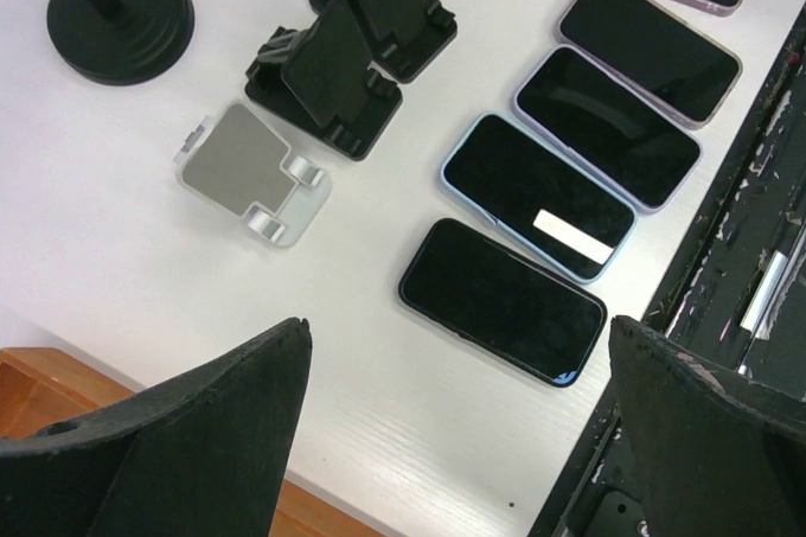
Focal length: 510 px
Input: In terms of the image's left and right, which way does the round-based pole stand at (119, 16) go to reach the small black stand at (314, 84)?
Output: right
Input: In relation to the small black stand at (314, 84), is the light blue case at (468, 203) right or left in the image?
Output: right
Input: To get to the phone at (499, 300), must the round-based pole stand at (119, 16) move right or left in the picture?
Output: right
